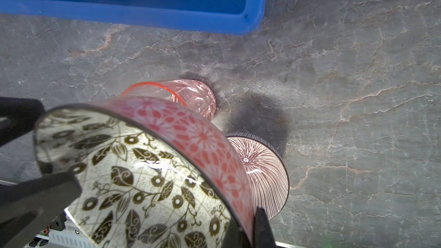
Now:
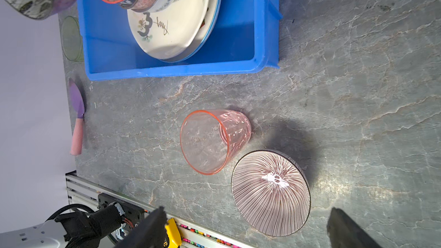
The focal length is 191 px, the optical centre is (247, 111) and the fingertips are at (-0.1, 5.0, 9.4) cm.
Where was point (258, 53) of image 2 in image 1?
[251, 6]
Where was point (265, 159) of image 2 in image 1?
[235, 142]
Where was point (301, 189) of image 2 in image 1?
[273, 171]
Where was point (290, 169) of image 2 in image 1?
[263, 152]
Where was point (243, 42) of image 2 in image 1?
out of view
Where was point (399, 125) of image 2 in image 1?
[376, 108]
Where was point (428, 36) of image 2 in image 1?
[424, 16]
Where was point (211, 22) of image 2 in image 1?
out of view
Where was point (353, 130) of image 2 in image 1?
[333, 111]
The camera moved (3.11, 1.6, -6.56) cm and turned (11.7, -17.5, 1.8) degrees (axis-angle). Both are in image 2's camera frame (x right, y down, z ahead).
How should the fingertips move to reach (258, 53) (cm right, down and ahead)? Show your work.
In image 1: (251, 6)
Lens distortion: small
With the camera's turn undone = (251, 6) rotated by (-11.7, 17.5, -1.8) degrees = (306, 48)
Disparity in x = 306 - 258 = 48 px
Pixels from centre = 306 - 247 = 59 px
Depth = (focal length * move right - pixels from centre * move ahead) / disparity = (191 * 3.11 - 59 * (-6.56)) / 48 = (594.01 - (-387.04)) / 48 = 981.05 / 48 = 20.4 cm
Right of the camera ≈ 1.2 cm
Down from the camera ≈ -5.8 cm
Offset = (right, down, depth) - fingertips = (1.2, -5.8, 20.4) - (-0.1, 5.0, 9.4) = (1.3, -10.8, 11.0) cm
Between the fingers? no
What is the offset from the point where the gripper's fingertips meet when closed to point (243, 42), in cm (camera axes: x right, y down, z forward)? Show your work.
In image 1: out of view, so can't triangulate
Depth by eye ≈ 30.8 cm
Right of the camera ≈ -0.5 cm
Down from the camera ≈ -10.3 cm
Offset = (right, down, depth) - fingertips = (-0.5, -10.3, 30.8) - (-0.1, 5.0, 9.4) = (-0.4, -15.3, 21.4) cm
Between the fingers? no
